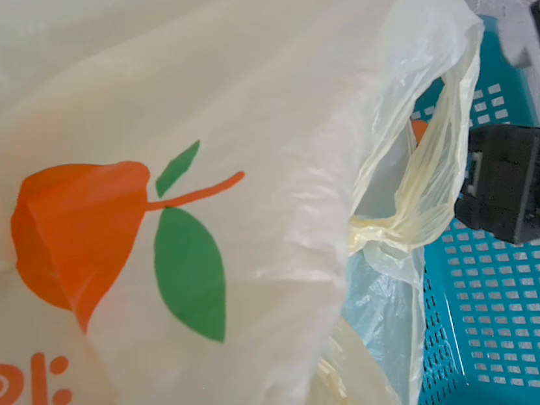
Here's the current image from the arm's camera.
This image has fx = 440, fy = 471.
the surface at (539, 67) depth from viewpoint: 11.4 inches
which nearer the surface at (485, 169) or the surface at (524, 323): The surface at (485, 169)
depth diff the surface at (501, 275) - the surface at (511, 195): 8.2 inches
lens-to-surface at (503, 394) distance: 18.1 inches
